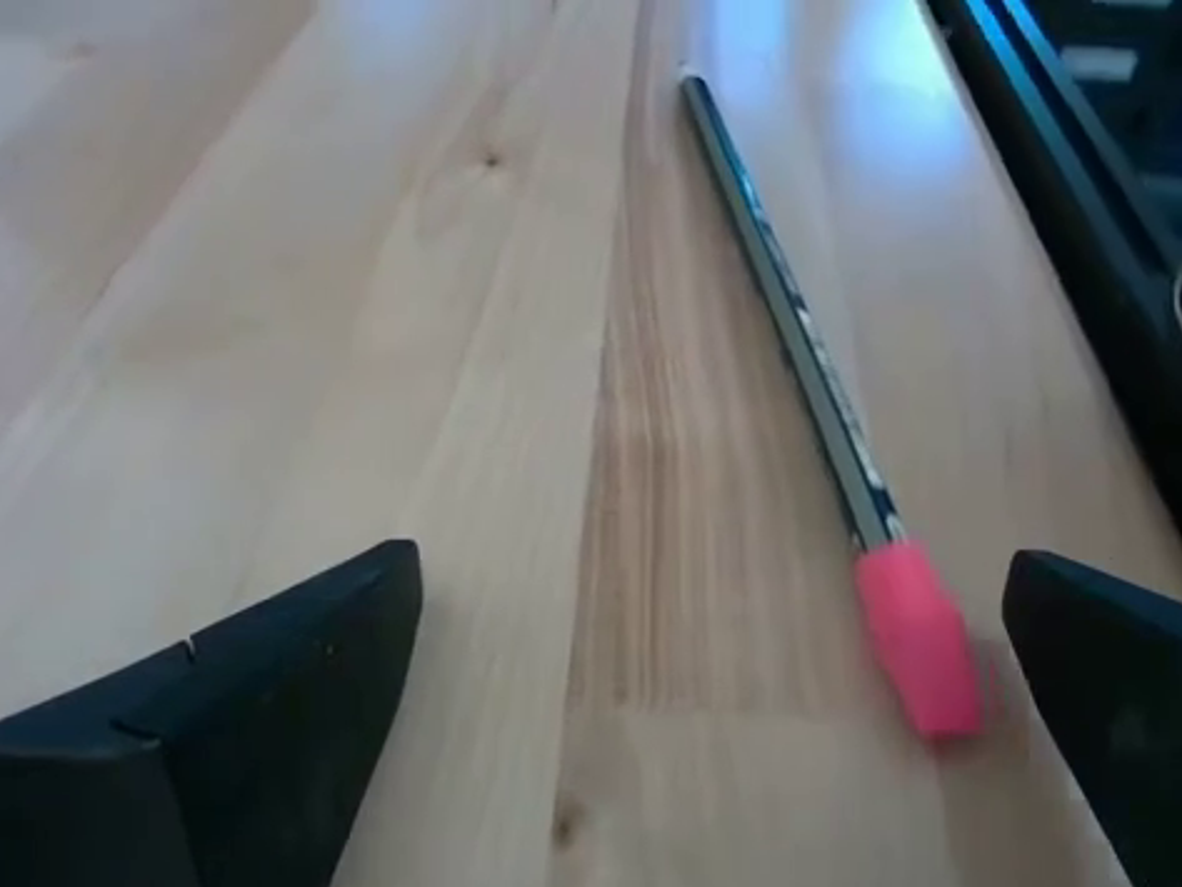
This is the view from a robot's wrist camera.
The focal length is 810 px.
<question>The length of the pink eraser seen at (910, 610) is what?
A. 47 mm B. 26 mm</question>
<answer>B.</answer>
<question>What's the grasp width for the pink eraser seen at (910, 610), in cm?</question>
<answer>1.2 cm.</answer>
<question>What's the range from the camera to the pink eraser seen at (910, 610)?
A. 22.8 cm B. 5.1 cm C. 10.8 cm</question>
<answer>C.</answer>
